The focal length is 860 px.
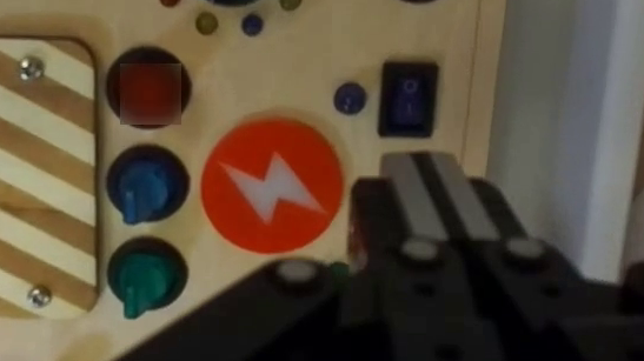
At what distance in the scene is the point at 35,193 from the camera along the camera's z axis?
0.233 metres

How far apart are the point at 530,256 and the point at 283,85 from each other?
11.6 cm

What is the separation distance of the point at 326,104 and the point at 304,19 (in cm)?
2.5

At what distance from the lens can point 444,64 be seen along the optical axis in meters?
0.237

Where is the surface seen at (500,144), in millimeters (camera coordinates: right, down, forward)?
(56, -12, 279)

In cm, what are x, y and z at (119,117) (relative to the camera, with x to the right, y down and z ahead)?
(-5.5, -1.7, 22.9)

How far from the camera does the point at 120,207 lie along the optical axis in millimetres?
238

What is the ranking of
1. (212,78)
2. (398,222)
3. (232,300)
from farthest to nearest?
(212,78) > (398,222) > (232,300)

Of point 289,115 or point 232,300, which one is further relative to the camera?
point 289,115

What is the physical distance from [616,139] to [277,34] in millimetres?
102

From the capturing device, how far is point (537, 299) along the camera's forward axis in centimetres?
12.2

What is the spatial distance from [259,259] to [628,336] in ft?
0.506

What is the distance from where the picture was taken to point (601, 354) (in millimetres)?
103

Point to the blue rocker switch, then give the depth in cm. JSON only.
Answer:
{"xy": [407, 100], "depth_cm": 23.7}

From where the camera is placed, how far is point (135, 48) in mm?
225

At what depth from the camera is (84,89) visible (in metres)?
0.224

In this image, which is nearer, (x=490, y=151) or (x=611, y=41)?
(x=611, y=41)

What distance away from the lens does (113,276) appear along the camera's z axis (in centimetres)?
24.6
